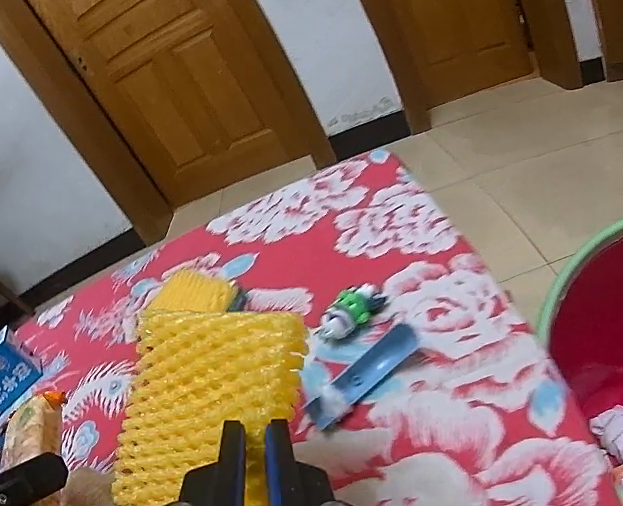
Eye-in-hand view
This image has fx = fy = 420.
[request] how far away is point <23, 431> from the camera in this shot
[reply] 16.3 centimeters
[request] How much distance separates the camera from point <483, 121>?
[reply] 165.7 centimeters
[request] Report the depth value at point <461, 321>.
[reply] 23.7 centimeters
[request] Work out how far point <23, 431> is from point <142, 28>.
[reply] 190.7 centimeters
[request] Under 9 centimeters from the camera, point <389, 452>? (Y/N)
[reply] N
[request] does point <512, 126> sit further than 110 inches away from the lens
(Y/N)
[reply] N
